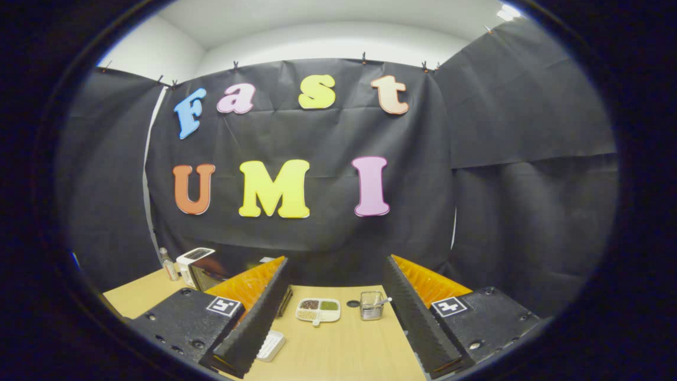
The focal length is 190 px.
Locate the divided dish and estimate the distance from the camera (metres). (318, 310), 0.548 metres
